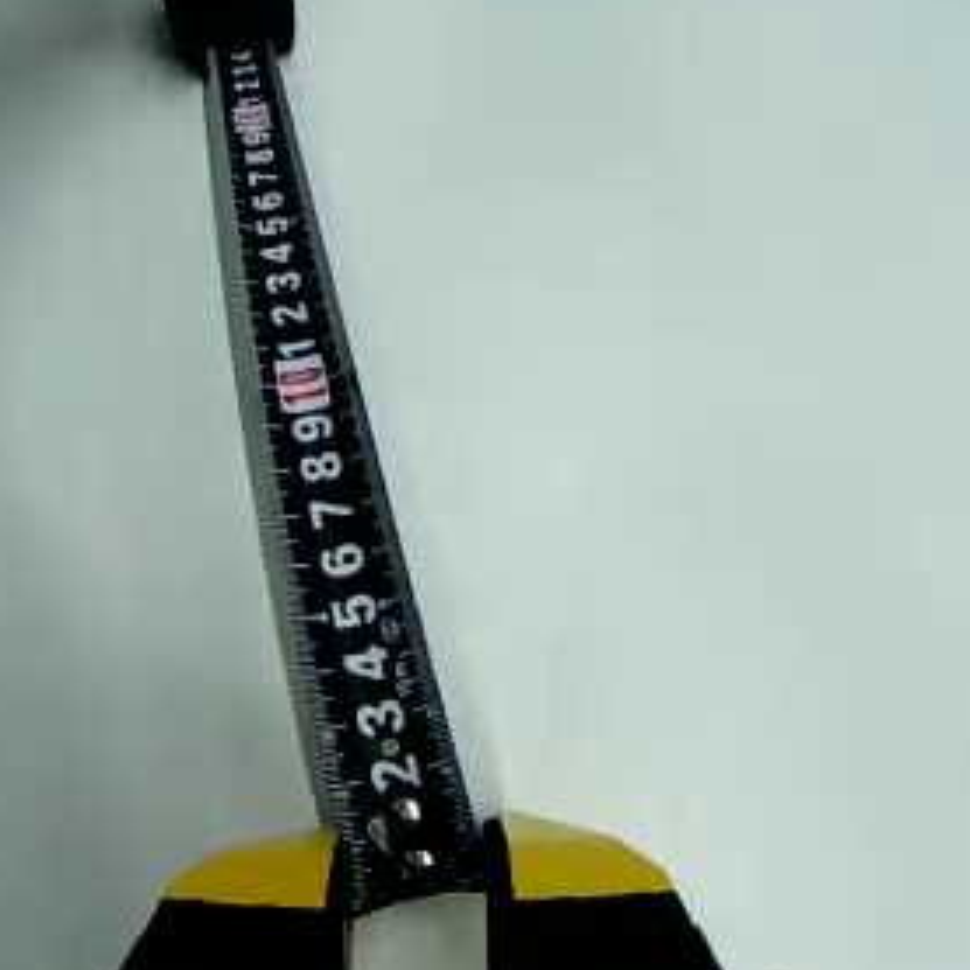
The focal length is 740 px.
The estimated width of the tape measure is 1.0 inches.
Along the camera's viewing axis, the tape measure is 5.1 inches out.
